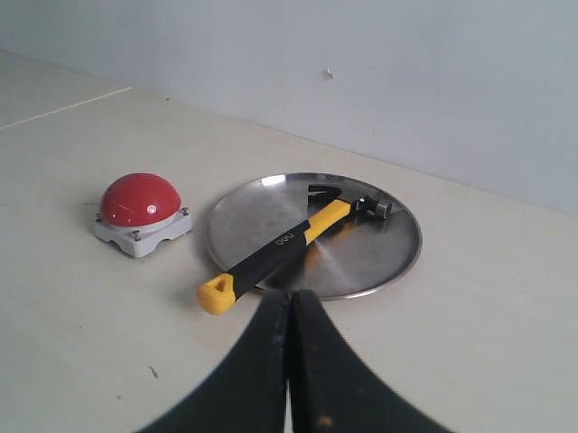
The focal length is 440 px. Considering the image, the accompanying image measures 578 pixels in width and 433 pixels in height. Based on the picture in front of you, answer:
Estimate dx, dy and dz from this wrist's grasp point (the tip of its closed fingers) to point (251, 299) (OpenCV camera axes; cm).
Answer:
(-3.8, 7.0, 33.2)

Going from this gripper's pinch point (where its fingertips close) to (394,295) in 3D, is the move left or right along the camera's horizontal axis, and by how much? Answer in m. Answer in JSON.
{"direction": "right", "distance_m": 0.109}

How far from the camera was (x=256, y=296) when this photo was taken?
45.6 centimetres

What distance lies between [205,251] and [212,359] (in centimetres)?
15.1

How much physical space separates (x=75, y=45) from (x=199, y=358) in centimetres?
90.6

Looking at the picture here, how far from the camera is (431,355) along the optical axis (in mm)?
402

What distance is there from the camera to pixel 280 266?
489 millimetres

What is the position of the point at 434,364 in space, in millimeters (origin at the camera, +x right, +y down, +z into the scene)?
(129, 146, 394)

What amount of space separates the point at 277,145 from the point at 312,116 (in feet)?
0.25

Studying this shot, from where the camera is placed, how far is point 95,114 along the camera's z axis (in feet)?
2.82

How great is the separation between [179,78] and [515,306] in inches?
28.14

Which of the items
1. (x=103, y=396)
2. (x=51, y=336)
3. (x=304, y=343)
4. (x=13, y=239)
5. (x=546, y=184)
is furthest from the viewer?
(x=546, y=184)

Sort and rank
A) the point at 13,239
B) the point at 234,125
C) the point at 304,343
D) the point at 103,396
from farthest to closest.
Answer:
1. the point at 234,125
2. the point at 13,239
3. the point at 103,396
4. the point at 304,343

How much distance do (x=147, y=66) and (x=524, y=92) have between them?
2.309ft

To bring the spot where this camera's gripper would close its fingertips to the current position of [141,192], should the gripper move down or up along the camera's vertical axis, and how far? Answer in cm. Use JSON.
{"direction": "up", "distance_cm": 4.0}

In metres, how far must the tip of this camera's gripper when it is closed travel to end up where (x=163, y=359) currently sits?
0.31

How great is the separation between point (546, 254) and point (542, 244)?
0.02 m

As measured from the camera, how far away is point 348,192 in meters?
0.61

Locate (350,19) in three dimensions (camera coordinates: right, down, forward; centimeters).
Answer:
(9.0, -25.4, 63.5)

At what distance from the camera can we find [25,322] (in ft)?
1.39

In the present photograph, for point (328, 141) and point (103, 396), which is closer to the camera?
point (103, 396)

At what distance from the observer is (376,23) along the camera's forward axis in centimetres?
61.8

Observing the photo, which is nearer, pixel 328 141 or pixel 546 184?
pixel 546 184

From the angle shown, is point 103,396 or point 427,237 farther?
point 427,237

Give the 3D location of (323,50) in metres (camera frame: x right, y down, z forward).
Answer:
(0.055, -0.226, 0.681)

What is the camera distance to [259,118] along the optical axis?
823 mm

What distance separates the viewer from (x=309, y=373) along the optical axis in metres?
0.08
